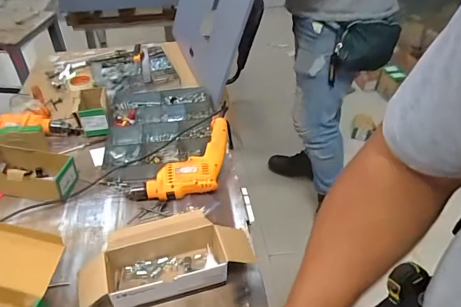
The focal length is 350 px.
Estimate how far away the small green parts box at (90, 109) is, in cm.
110.9
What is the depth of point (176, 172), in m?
0.85
